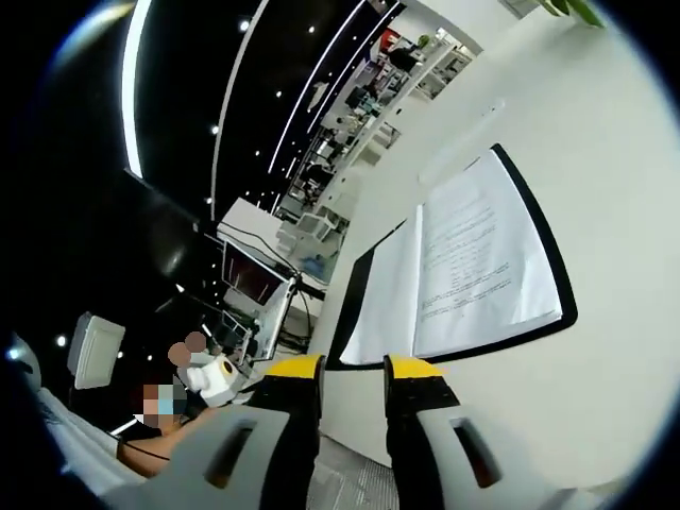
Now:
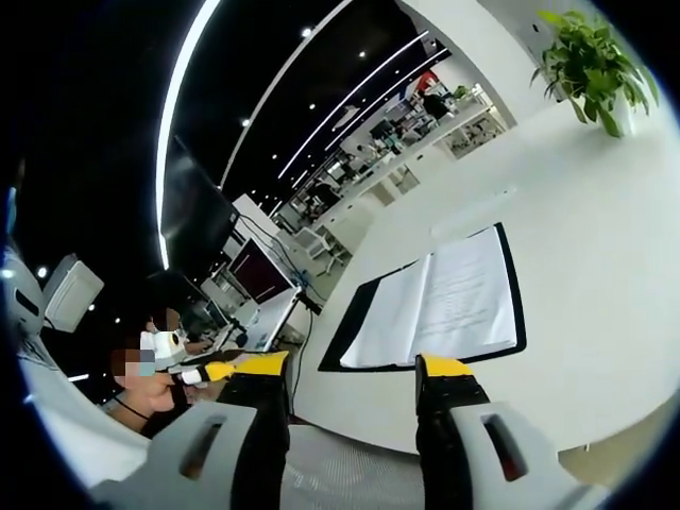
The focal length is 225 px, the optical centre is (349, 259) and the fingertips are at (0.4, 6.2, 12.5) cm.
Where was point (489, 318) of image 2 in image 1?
[513, 278]
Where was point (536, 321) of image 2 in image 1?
[582, 271]
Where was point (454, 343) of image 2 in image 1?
[467, 325]
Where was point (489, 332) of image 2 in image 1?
[518, 301]
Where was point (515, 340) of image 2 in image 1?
[560, 309]
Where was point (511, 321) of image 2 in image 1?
[548, 279]
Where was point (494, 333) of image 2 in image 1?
[526, 303]
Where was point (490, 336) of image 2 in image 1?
[520, 308]
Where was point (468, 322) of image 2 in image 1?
[483, 288]
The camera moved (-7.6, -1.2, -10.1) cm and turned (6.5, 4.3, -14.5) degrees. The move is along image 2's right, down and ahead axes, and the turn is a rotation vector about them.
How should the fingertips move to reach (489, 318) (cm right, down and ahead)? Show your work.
In image 1: (513, 278)
Lens distortion: too large to triangulate
Depth by eye ≈ 28.4 cm
Right of the camera ≈ 21.1 cm
Down from the camera ≈ 8.8 cm
Offset = (right, down, depth) - fingertips = (21.1, 8.8, 28.4) - (0.4, 6.2, 12.5) = (20.7, 2.6, 15.9) cm
Between the fingers? no
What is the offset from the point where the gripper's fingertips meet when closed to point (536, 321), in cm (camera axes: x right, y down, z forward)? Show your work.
In image 1: (582, 271)
Lens distortion: significant, but it mostly cancels in the depth
Corrected for the turn = (582, 271) rotated by (-6.5, -4.3, 14.5) degrees = (542, 349)
Disparity in y = 349 - 321 = 28 px
Pixels from centre = 349 - 259 = 90 px
Depth = (focal length * move down - pixels from centre * move ahead) / disparity = (225 * (-1.2) - 90 * (-10.1)) / 28 = (-270 - (-909)) / 28 = 639 / 28 = 22.8 cm
Right of the camera ≈ 26.5 cm
Down from the camera ≈ 8.8 cm
Offset = (right, down, depth) - fingertips = (26.5, 8.8, 22.8) - (0.4, 6.2, 12.5) = (26.1, 2.6, 10.3) cm
Between the fingers? no
